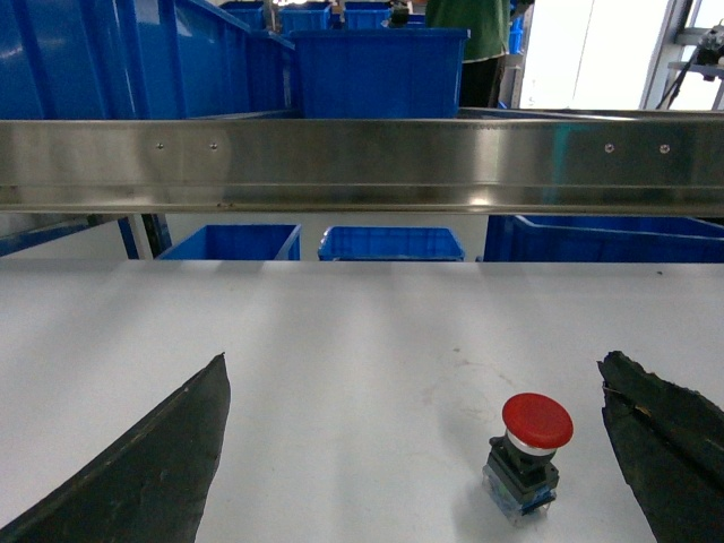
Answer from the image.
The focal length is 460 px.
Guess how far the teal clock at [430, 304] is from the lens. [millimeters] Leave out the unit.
not in frame
Could you check which is nearer to the camera, pixel [479, 294] or the red button at [528, 451]?
red button at [528, 451]
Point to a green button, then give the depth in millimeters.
not found
Estimate depth: pixel [592, 322]. [millimeters] Leave out the unit.
471
